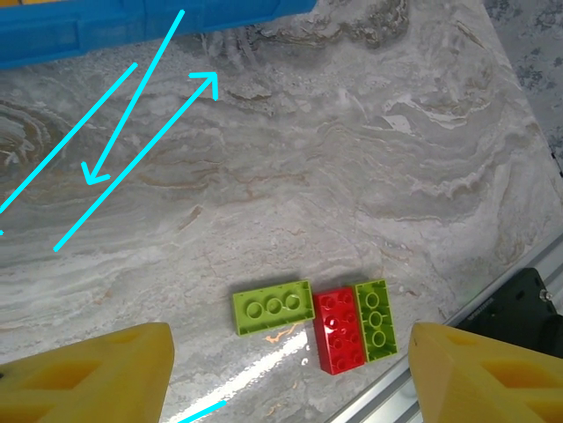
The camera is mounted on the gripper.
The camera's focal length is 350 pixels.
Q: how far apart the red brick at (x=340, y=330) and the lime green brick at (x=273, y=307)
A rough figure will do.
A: My estimate is 6 cm.
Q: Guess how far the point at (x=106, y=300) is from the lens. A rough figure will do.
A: It's roughly 23 cm from the lens.
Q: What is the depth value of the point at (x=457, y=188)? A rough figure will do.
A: It's roughly 38 cm from the lens.
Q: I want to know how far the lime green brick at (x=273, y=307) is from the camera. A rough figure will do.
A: Roughly 27 cm from the viewpoint.
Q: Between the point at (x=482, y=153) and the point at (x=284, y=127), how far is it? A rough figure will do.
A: Best guess: 25 cm.
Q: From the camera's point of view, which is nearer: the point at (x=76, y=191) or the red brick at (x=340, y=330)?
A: That's the point at (x=76, y=191).
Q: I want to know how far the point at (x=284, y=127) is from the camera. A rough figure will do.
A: Roughly 31 cm.
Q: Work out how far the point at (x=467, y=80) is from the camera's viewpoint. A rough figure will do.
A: Maybe 42 cm.
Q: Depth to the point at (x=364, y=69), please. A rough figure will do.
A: Roughly 36 cm.
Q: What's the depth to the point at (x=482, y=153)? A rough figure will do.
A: The depth is 41 cm.
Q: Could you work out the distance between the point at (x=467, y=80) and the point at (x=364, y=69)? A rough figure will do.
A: That's roughly 15 cm.
